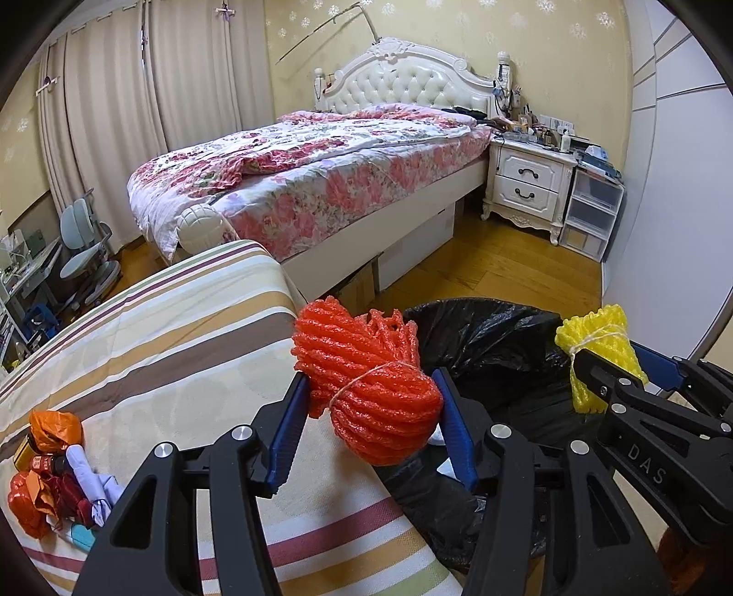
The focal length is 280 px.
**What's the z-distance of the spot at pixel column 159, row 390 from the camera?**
Roughly 154 mm from the viewpoint.

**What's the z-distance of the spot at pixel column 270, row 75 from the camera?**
Roughly 2184 mm from the viewpoint.

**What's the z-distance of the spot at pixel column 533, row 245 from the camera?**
Roughly 1451 mm from the viewpoint.

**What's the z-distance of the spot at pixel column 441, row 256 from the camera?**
Roughly 1384 mm from the viewpoint.

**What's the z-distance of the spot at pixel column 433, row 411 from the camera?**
Roughly 92 mm from the viewpoint.

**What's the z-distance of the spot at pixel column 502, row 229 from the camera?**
Roughly 1587 mm from the viewpoint.

